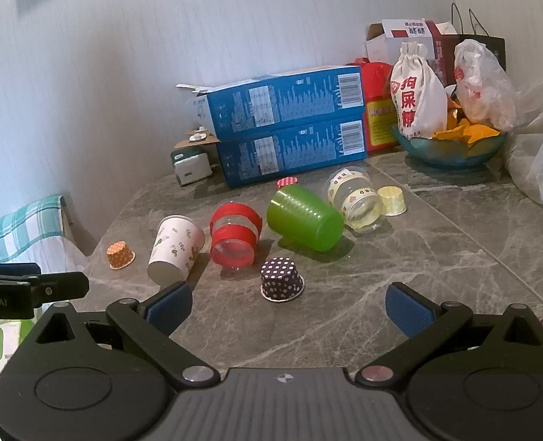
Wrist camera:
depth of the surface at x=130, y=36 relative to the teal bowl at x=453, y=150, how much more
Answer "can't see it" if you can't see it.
19.4 cm
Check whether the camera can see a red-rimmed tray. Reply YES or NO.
NO
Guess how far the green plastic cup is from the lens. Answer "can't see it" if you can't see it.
32.9 cm
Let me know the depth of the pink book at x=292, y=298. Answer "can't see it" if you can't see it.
can't see it
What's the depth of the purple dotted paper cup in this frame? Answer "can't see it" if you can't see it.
28.2 cm
